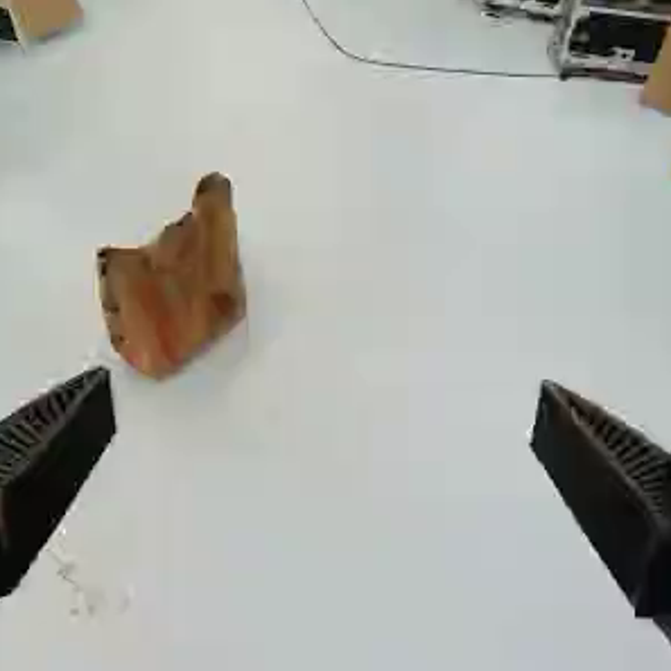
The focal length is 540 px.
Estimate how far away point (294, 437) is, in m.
1.073
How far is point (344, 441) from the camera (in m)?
1.068
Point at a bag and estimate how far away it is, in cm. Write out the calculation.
Pixel: (172, 294)
Endpoints: (108, 331), (236, 241)
Span in the image = sqrt((236 - 108)**2 + (331 - 241)**2) = 156 px
True span ~ 32.4 cm
Depth = focal length * true span / span in the image = 540 * 32.4 / 156 = 112.2 cm
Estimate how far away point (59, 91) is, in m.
2.234
